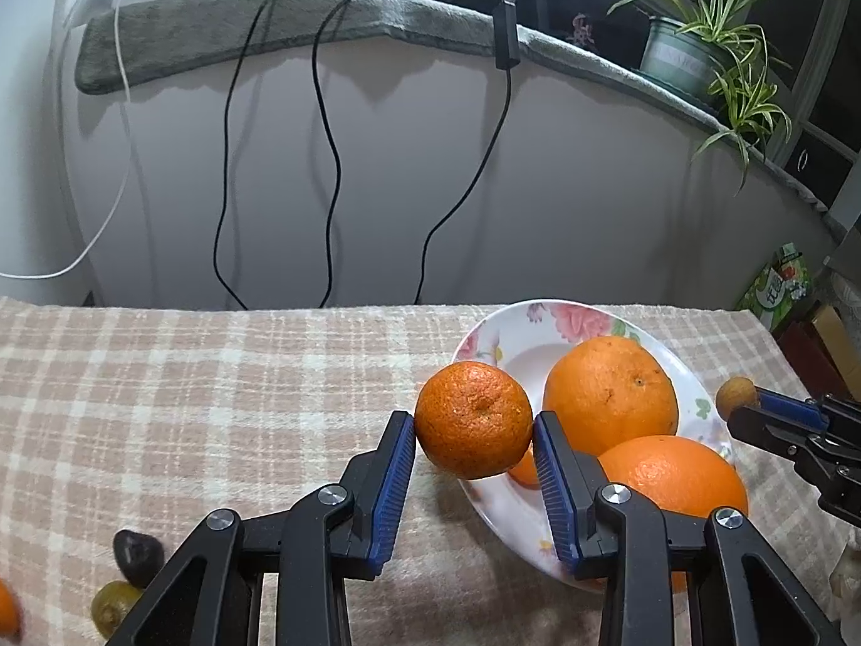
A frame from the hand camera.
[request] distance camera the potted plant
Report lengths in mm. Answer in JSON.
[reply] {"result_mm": 379}
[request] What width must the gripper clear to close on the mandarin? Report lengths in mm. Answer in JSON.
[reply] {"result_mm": 37}
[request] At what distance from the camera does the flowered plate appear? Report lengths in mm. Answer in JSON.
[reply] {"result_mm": 219}
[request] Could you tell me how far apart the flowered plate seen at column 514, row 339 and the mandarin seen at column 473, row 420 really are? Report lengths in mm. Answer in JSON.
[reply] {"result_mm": 114}
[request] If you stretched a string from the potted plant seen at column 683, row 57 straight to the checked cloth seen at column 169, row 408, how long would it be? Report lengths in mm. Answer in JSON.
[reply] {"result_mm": 647}
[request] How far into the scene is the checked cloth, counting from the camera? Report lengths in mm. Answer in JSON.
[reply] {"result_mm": 146}
